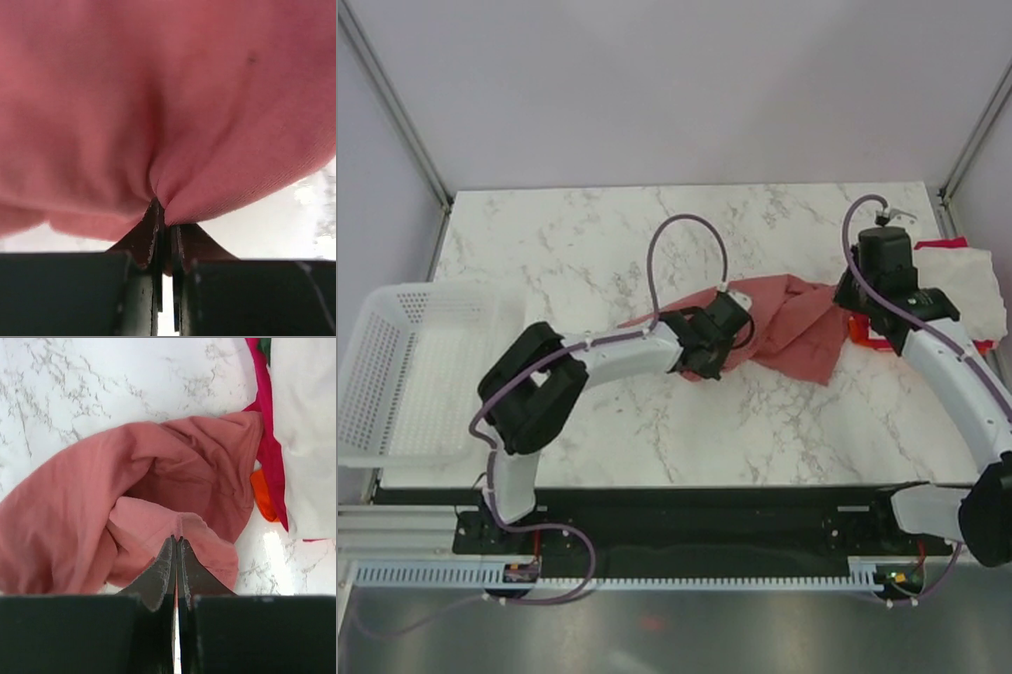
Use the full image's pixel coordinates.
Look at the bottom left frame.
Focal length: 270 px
<question>Could you estimate how far the magenta shirt at [271, 457] is from the camera?</question>
<answer>About 28.1 cm.</answer>
<question>Report the point-to-point distance between the magenta shirt at [271, 457] and the surface at [73, 407].</question>
<answer>26.3 cm or so.</answer>
<question>Along the viewing direction, how far away is the surface at [96, 399]?</question>
<answer>The depth is 36.2 cm.</answer>
<question>Measure the straight-line distance from the surface at [100, 395] to the surface at [245, 387].</question>
<answer>Roughly 18.4 cm in a straight line.</answer>
<question>Give me the range from the camera to the surface at [77, 477].</question>
<answer>Somewhere near 32.5 cm.</answer>
<question>Please tell me the depth of the surface at [245, 387] as seen from the camera.</question>
<answer>It's 31.2 cm away.</answer>
